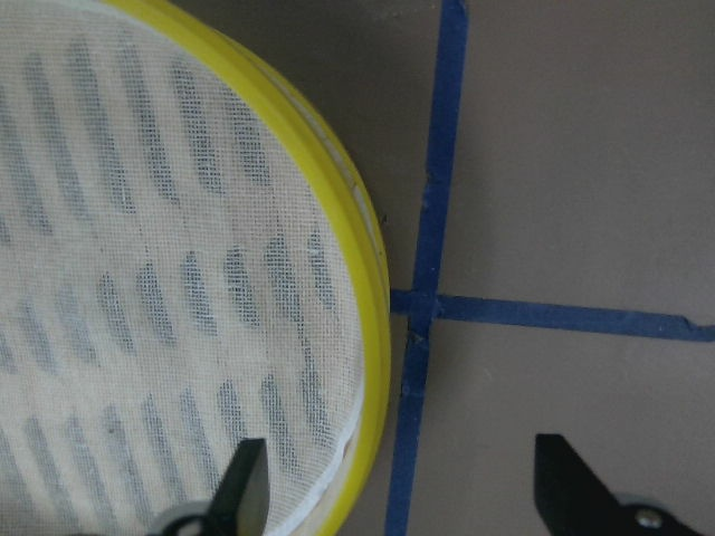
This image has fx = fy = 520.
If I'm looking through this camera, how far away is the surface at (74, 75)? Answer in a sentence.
The camera is separated from the surface at (74, 75) by 16.6 cm.
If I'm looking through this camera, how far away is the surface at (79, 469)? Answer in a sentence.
The camera is separated from the surface at (79, 469) by 20.5 cm.
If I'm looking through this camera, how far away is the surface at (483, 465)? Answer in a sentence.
The camera is separated from the surface at (483, 465) by 22.2 cm.
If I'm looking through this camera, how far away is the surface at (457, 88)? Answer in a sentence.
The camera is separated from the surface at (457, 88) by 18.4 cm.
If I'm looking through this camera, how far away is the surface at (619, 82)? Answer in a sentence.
The camera is separated from the surface at (619, 82) by 18.1 cm.
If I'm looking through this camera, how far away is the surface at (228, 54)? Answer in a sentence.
The camera is separated from the surface at (228, 54) by 13.2 cm.
